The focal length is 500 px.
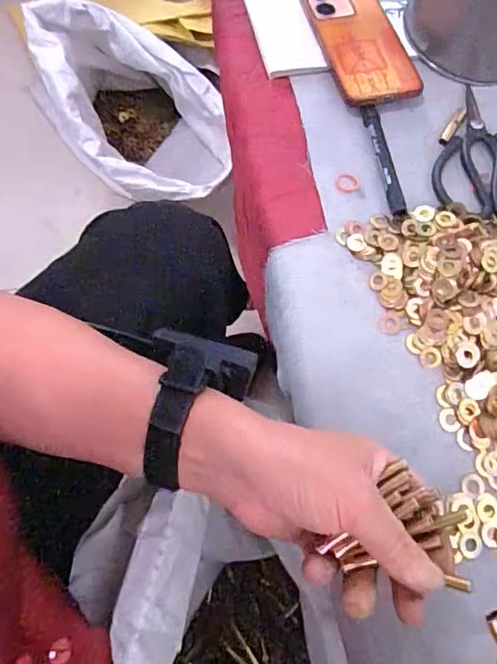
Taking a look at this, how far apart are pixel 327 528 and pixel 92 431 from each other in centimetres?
14.4

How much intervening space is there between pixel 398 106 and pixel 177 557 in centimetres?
41.3

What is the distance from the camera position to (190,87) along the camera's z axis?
0.665 metres

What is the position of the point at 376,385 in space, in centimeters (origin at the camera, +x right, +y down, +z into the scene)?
(9.5, 3.8, 36.9)

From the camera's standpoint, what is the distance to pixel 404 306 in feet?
1.246

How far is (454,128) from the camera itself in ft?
1.390

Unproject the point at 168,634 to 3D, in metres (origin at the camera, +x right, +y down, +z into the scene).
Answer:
(-0.051, 0.203, 0.380)

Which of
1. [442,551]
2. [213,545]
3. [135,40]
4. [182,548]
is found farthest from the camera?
[135,40]

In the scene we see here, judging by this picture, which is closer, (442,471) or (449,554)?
(449,554)

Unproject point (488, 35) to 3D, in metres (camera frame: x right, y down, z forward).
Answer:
(0.208, -0.257, 0.389)

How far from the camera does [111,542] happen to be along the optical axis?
427mm

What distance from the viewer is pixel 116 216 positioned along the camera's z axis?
0.380m

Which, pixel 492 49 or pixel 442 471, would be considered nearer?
pixel 442 471

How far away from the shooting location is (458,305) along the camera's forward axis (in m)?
0.365

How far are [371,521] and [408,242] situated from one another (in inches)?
8.46

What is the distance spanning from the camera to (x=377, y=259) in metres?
0.394

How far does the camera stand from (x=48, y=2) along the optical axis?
2.037 ft

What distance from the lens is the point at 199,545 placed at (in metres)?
0.407

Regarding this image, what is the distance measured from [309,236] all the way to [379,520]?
0.219m

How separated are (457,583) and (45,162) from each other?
0.877 meters

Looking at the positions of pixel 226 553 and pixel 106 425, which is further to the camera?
pixel 226 553

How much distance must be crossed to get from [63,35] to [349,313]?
56.5 cm

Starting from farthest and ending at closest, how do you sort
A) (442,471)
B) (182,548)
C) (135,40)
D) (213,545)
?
(135,40) > (213,545) > (182,548) > (442,471)
